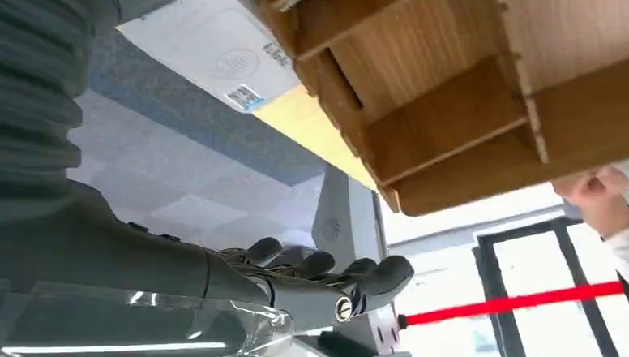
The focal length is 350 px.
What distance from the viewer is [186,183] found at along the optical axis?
7.351 feet

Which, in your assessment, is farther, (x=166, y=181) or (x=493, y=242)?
(x=493, y=242)

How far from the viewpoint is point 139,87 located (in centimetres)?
143.1

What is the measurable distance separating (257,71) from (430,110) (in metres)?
0.130

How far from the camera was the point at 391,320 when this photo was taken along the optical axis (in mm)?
1375

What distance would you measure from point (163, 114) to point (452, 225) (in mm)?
2993

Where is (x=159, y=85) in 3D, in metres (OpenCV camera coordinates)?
(-0.629, -0.376, 1.422)

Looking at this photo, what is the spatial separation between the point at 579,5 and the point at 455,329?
413.7cm

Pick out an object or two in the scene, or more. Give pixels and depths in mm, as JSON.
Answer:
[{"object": "tray", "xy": [461, 103], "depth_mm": 221}, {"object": "white card sensor", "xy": [216, 58], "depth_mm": 250}]

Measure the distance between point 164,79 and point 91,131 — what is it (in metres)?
0.590

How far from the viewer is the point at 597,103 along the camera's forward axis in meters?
0.207

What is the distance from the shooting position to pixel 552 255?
3377mm

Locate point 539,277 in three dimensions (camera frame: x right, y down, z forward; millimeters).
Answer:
(2189, 968, 3360)

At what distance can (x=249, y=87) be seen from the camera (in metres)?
0.279

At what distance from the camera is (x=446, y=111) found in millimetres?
226

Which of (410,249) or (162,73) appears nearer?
(162,73)

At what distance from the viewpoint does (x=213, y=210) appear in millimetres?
2666

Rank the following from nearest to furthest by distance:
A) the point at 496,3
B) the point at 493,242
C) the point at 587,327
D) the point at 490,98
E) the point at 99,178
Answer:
1. the point at 496,3
2. the point at 490,98
3. the point at 99,178
4. the point at 587,327
5. the point at 493,242
